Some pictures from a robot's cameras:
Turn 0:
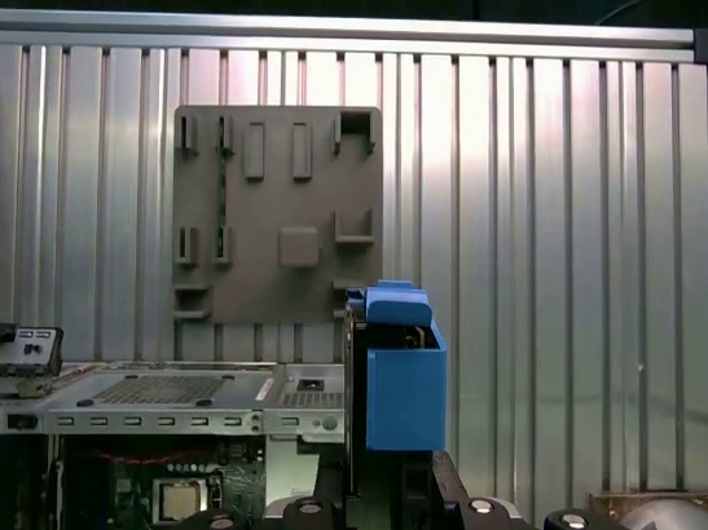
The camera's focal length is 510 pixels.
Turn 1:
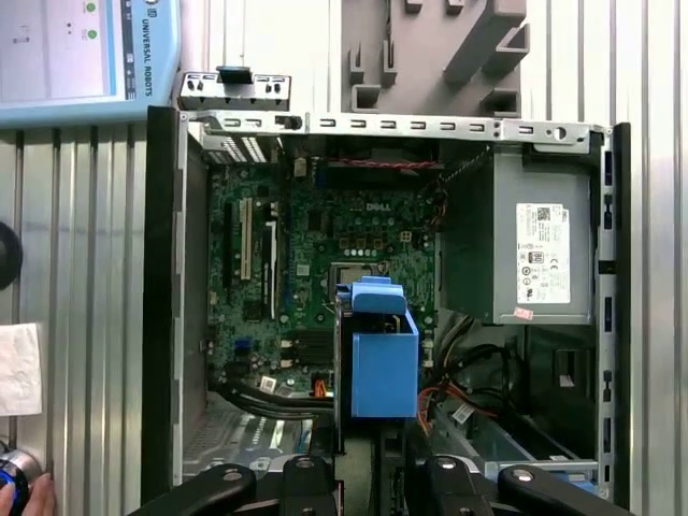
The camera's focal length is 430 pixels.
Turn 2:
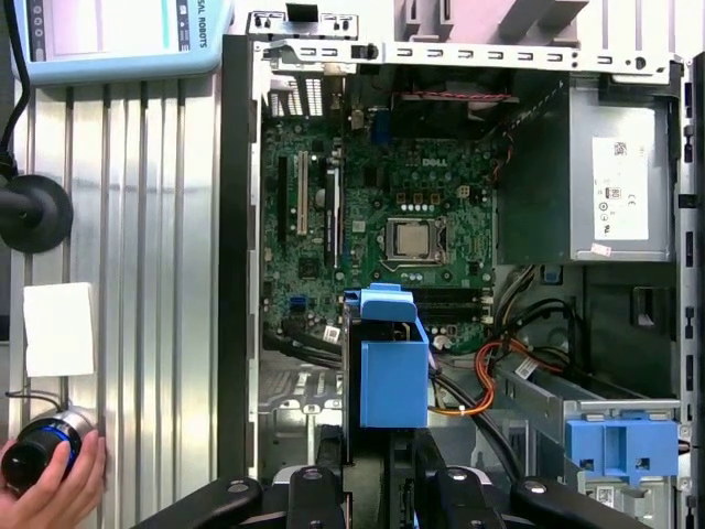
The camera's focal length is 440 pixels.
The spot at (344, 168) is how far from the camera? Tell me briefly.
46.2 centimeters or so.
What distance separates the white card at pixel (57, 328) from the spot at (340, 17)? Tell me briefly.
About 41.8 centimeters, straight-line.
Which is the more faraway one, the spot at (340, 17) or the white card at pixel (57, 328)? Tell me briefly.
The white card at pixel (57, 328), by depth.
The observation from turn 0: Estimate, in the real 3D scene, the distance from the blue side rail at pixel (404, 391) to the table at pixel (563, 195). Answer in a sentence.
I'd say 46.8 centimeters.
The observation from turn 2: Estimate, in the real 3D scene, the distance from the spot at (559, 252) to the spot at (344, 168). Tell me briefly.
23.0 centimeters or so.
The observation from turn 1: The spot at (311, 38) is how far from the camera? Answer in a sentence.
It's 48.0 centimeters away.
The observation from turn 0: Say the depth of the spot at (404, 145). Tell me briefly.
Maybe 52.2 centimeters.
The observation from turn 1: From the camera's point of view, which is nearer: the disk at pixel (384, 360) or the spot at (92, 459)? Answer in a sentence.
Pretty sure it's the disk at pixel (384, 360).
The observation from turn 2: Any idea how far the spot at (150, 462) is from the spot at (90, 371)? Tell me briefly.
Roughly 11.5 centimeters in a straight line.
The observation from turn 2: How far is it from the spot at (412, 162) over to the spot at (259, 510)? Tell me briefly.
40.9 centimeters or so.
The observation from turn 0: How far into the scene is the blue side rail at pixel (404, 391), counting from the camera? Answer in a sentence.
The camera is 12.2 centimeters from the blue side rail at pixel (404, 391).
